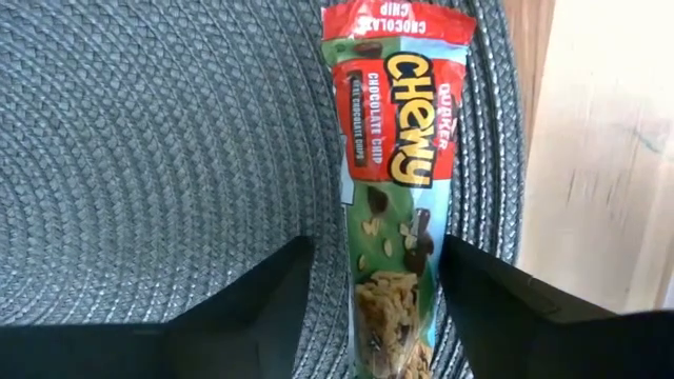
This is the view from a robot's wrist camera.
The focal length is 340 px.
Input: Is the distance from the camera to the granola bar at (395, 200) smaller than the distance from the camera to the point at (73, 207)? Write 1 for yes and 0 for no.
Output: 1
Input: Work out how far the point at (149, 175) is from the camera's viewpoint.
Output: The point at (149, 175) sits about 10.3 cm away.
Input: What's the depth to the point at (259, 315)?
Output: Around 6.0 cm.
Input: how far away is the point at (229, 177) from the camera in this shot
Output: Maybe 10.3 cm.
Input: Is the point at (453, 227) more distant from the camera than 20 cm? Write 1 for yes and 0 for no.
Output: 0
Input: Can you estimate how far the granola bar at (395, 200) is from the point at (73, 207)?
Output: That's roughly 9.8 cm.
